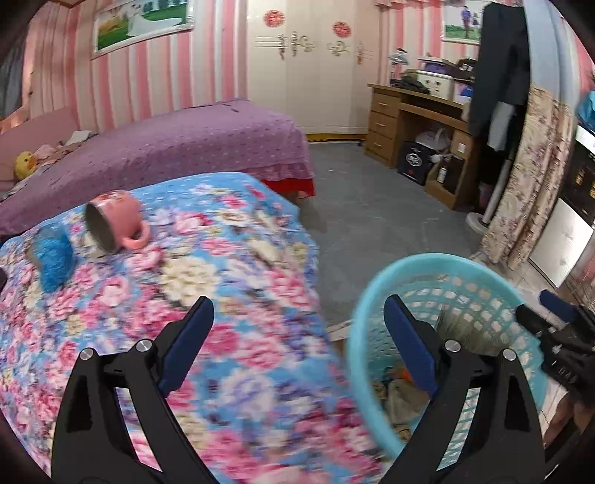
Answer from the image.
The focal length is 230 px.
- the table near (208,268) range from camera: 9 in.
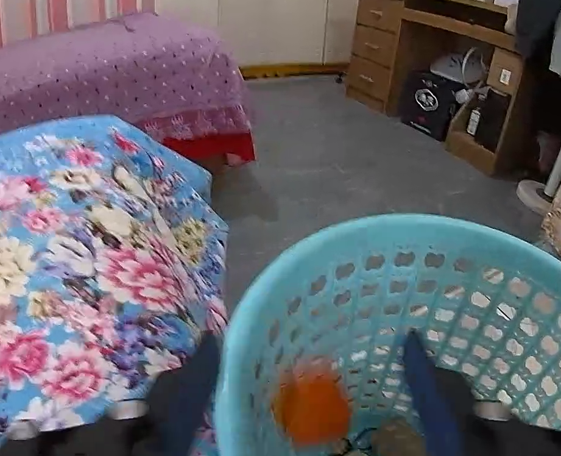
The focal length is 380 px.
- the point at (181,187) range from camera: 15 in.
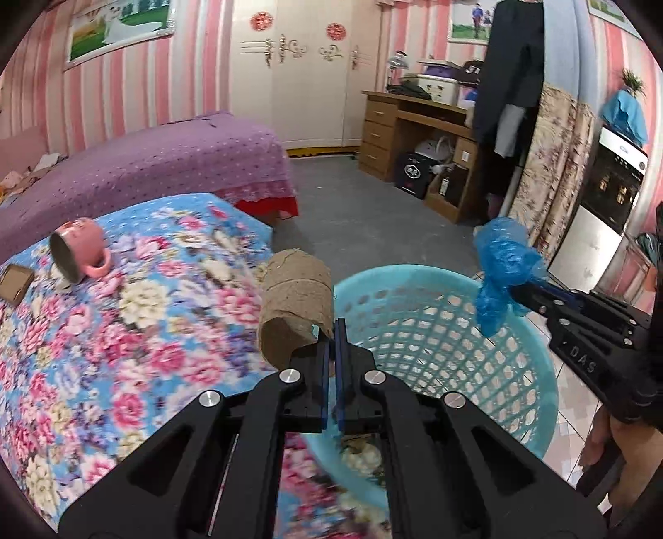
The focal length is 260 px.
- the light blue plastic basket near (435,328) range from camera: 12 in.
